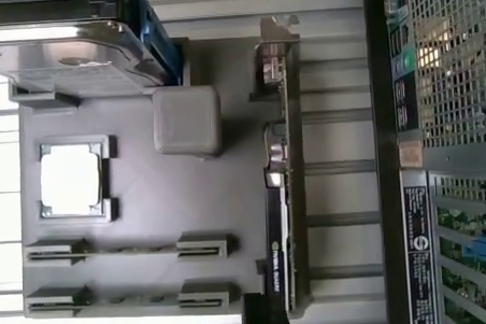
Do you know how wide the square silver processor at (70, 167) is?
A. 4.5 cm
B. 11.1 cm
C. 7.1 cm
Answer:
A.
